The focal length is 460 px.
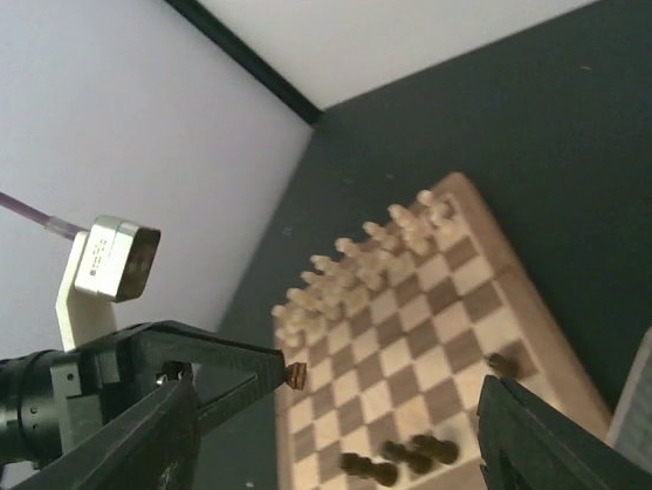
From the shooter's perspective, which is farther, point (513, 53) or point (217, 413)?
point (513, 53)

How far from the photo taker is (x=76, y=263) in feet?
0.779

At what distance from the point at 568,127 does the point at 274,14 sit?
0.519m

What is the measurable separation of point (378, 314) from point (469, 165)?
195mm

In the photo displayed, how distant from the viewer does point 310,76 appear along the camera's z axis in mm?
855

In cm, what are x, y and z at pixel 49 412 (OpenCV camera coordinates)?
(-13.9, 8.4, 22.9)

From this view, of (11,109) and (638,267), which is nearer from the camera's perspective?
(638,267)

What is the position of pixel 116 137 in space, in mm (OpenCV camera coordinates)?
(-337, -172, 732)

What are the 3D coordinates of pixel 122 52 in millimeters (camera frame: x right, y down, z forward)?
(-331, -313, 738)

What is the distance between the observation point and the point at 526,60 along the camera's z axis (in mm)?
525

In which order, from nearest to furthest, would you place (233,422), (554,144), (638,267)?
(638,267)
(554,144)
(233,422)

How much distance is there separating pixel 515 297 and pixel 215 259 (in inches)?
23.25

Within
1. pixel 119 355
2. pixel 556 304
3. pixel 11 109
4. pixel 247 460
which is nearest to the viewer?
pixel 119 355

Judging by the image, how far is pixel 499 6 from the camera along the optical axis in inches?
22.68

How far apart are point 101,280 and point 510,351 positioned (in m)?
0.275

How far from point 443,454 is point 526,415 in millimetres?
274

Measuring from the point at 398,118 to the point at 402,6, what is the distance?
0.153 metres

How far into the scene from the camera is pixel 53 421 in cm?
22.8

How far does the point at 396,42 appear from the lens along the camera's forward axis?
698 millimetres

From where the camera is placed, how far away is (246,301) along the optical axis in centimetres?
72.1

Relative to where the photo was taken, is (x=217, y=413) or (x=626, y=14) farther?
(x=626, y=14)

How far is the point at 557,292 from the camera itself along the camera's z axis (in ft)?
1.167

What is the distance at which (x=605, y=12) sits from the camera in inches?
18.54
